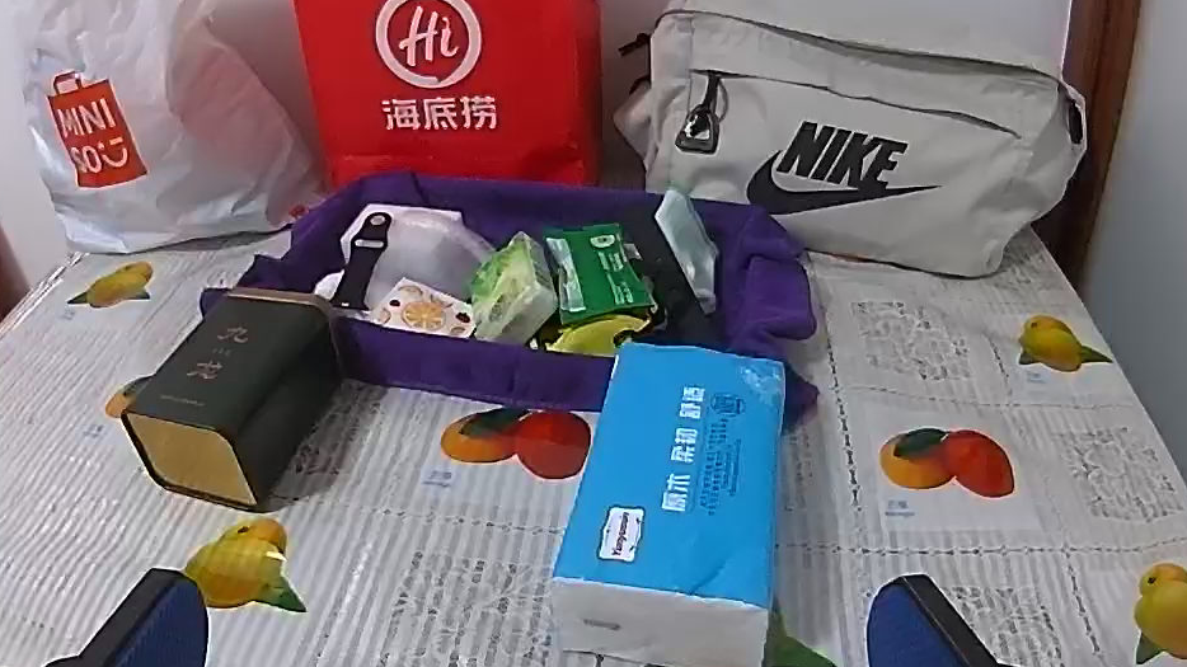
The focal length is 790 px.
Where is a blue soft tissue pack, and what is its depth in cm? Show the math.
Position in the image: (683, 494)
Endpoints: (570, 508), (777, 514)
Size in pixels = √((777 - 570)² + (514 - 508)²) = 207 px
Physical size ≈ 8.7 cm
Depth = focal length · physical size / size in pixels = 790 · 8.7 / 207 = 33.2 cm
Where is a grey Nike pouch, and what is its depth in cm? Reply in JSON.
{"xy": [854, 151], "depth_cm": 53.0}
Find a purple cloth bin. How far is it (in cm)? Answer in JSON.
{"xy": [473, 380], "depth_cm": 46.3}
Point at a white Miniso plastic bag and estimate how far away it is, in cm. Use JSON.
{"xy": [130, 88], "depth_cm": 52.0}
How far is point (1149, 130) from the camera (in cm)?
54.0
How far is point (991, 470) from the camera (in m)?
0.389
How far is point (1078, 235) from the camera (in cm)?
66.7
